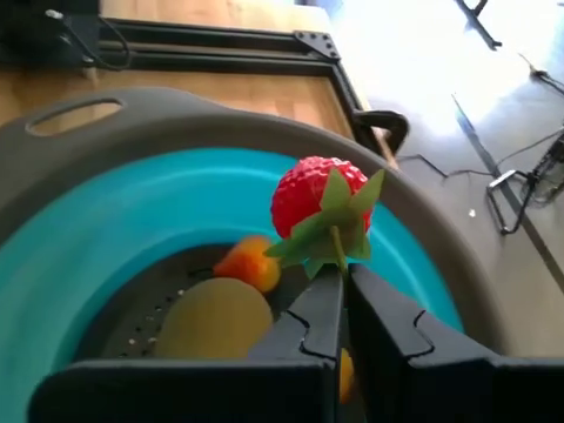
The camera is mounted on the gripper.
Is the surface at [347, 146] set back farther from the camera than the red strawberry at pixel [316, 193]? Yes or no? -> Yes
the depth at the surface at [400, 188]? -> Around 16.8 cm
Next, the distance between the red strawberry at pixel [316, 193] and the surface at [201, 209]. -> Around 8.8 cm
